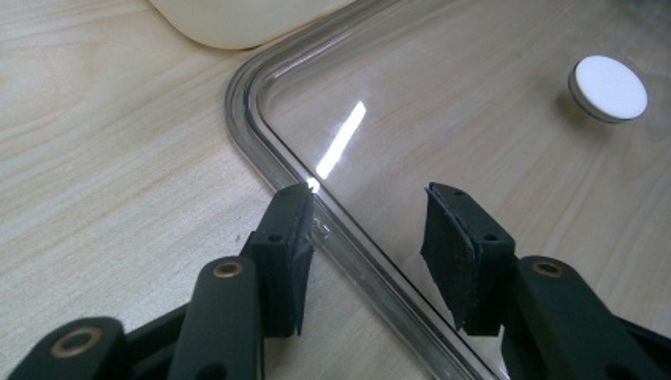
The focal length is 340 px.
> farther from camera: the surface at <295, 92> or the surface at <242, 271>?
the surface at <295, 92>
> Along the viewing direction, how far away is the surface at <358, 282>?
11.1 centimetres
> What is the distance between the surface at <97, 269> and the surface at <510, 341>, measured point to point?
10.5 centimetres
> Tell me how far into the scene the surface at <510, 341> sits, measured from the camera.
6.5 centimetres
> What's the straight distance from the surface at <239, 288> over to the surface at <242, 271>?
0.5 centimetres
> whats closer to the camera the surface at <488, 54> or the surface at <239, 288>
the surface at <239, 288>
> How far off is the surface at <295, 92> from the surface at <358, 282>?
7.9 centimetres
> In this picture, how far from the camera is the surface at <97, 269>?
9.6 centimetres
